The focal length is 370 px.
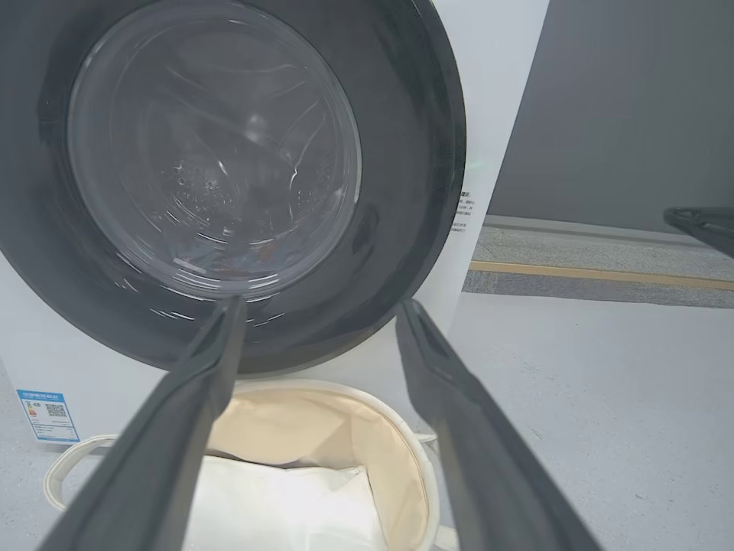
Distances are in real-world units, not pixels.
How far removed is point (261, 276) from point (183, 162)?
0.170m

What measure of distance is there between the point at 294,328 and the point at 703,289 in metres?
1.715

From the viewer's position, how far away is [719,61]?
4.868 feet

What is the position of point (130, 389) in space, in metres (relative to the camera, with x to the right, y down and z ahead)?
(-0.367, 0.178, 0.537)

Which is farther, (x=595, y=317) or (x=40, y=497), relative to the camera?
(x=595, y=317)

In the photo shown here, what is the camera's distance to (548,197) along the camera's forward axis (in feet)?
5.625

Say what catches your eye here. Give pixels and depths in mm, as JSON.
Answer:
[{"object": "clothes", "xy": [284, 505], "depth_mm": 518}]

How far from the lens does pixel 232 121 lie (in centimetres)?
41.8

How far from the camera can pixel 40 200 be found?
384mm

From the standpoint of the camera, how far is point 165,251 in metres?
0.477

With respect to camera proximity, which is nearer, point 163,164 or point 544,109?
point 163,164

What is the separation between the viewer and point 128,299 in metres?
0.434

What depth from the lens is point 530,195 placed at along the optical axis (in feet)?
5.597

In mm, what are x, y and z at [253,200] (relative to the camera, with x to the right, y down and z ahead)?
(-143, -94, 463)

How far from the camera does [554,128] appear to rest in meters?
1.579

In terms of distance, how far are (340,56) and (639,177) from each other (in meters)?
1.802

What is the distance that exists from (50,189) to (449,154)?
1.437ft

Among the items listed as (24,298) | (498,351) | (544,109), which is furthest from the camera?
(544,109)
